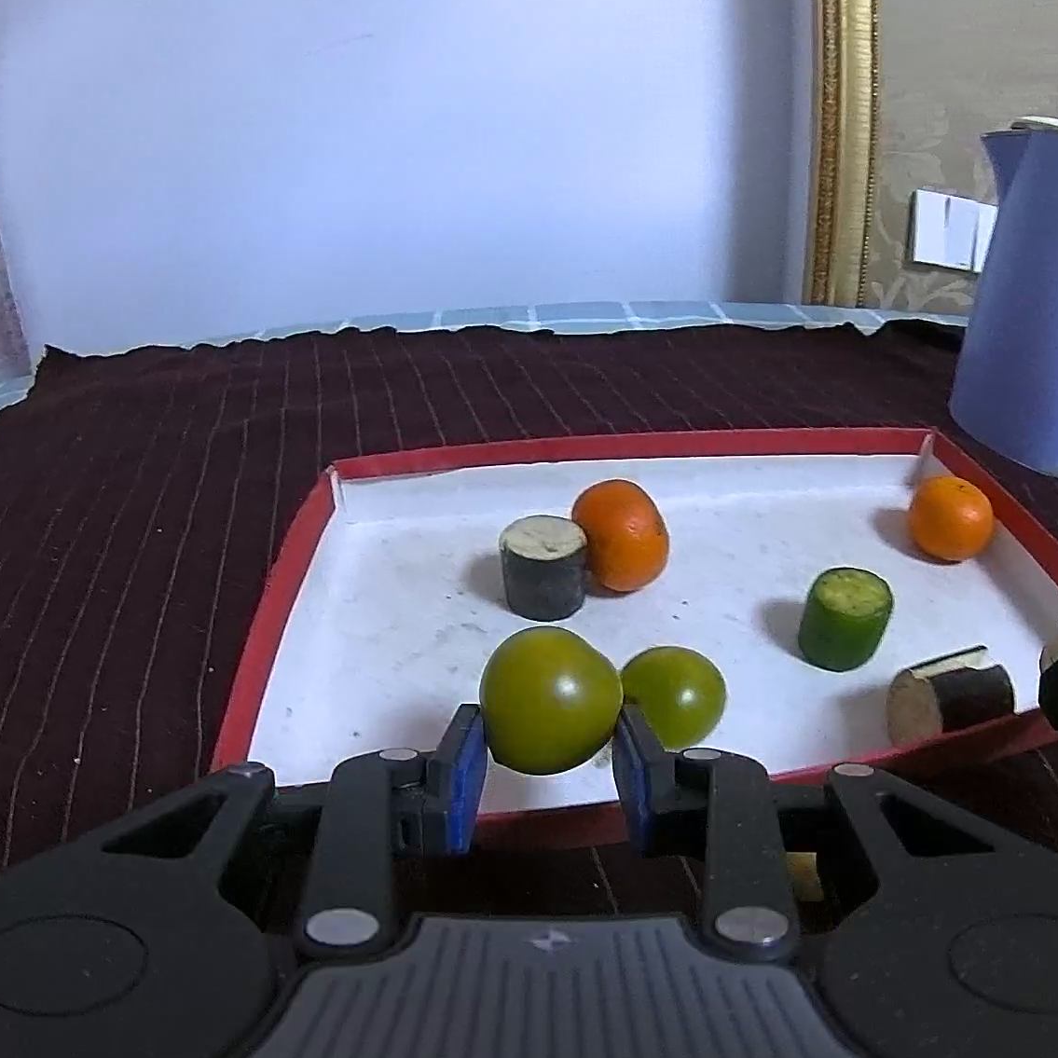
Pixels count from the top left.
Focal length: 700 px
Suppose the dark striped cloth at [34, 672] gets bumped rightward in the photo. Does that move it toward the centre?
A. yes B. no
A
Looking at this photo, which side of the green cut cylinder at [847, 609] holds the green tomato at [547, 693], right or left?
A. right B. left
B
Someone meant to say 'the left one' of the green tomato at [547, 693] and the green cut cylinder at [847, 609], as the camera sees them, but said 'the right one' by mistake. Which did they intend, the green cut cylinder at [847, 609] or the green tomato at [547, 693]?
A. the green cut cylinder B. the green tomato
B
